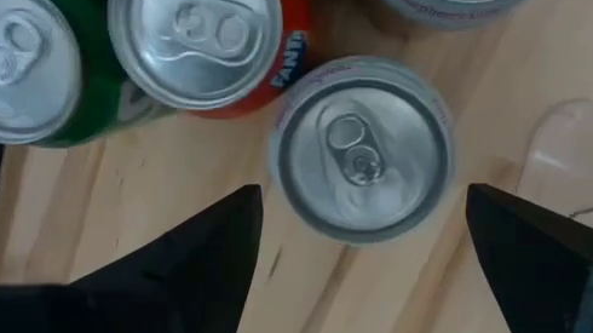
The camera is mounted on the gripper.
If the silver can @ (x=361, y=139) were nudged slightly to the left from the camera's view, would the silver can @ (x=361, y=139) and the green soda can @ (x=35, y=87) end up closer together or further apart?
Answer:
closer together
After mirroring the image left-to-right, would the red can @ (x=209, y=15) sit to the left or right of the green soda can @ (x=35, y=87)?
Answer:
left
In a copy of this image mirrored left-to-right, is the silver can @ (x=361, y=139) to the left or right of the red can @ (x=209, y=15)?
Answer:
left
